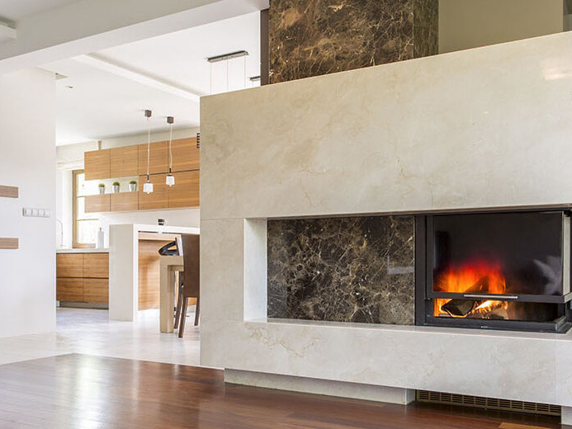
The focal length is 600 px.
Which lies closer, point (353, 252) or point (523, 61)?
point (523, 61)

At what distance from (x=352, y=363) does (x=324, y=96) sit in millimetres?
1336

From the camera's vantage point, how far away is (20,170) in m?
5.62

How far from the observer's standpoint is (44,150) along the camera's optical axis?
5.86 m

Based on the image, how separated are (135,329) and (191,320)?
0.84 meters

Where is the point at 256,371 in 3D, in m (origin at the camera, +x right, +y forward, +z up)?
(-0.16, 3.18, -0.84)

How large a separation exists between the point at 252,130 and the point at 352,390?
1459 millimetres

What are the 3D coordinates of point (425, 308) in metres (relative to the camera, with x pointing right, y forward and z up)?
(0.68, 2.91, -0.46)

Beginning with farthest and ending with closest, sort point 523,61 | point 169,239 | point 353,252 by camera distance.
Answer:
point 169,239 → point 353,252 → point 523,61

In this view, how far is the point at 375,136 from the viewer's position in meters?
2.90

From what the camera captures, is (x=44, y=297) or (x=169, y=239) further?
(x=169, y=239)

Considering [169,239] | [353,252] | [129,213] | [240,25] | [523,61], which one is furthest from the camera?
[129,213]

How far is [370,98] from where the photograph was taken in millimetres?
2924

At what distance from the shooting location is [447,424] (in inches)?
96.9

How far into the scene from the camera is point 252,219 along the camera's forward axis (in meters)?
3.29

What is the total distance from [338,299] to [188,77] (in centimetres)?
385

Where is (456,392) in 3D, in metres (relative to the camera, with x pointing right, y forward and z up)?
(0.74, 2.61, -0.78)

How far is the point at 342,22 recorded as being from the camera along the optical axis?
326cm

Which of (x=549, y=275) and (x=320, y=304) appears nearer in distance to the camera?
(x=549, y=275)

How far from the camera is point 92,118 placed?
26.3 feet

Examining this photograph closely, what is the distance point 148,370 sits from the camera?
12.1ft

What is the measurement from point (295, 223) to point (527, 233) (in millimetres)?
1210

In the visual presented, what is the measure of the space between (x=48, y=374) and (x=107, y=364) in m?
0.41
